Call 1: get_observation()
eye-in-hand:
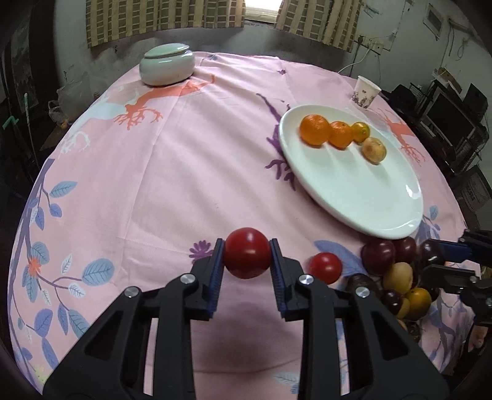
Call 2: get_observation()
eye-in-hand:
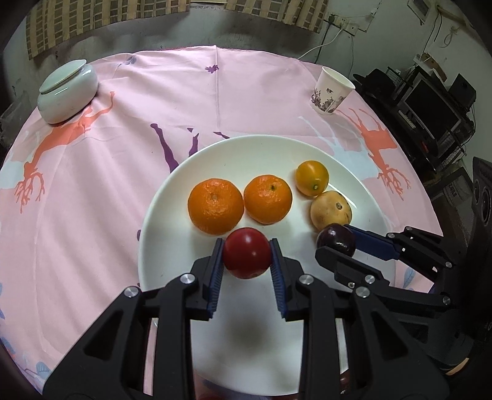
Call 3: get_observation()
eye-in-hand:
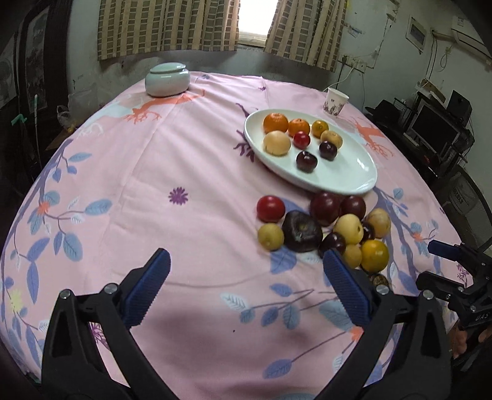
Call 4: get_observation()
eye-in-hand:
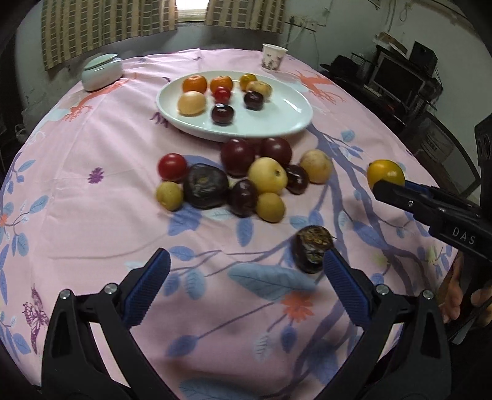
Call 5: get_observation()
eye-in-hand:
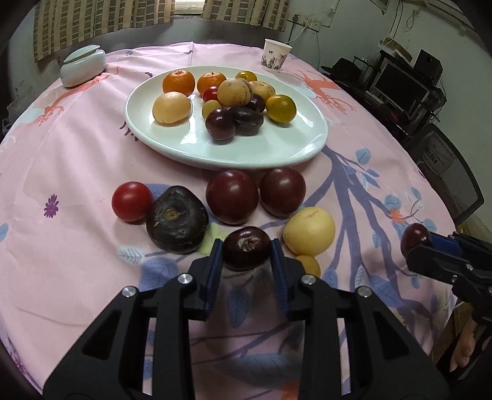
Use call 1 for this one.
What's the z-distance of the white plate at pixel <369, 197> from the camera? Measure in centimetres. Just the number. 22.1
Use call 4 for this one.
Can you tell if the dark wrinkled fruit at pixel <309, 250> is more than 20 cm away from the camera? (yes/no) No.
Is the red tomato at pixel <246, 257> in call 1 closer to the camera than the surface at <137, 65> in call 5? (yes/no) Yes.
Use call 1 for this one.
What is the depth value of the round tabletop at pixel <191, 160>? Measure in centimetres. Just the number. 22.3
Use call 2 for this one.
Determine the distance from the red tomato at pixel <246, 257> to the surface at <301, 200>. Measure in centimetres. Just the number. 12.4
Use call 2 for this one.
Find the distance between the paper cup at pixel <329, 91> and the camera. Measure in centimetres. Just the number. 27.9
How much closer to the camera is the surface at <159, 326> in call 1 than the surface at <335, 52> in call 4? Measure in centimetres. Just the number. 99.5
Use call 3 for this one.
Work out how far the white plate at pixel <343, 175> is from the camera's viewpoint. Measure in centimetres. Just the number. 30.1
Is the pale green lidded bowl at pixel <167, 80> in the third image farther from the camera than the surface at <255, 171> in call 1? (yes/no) Yes.
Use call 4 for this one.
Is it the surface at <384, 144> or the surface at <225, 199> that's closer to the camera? surface at <225, 199>
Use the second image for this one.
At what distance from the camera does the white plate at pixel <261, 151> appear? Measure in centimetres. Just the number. 20.5
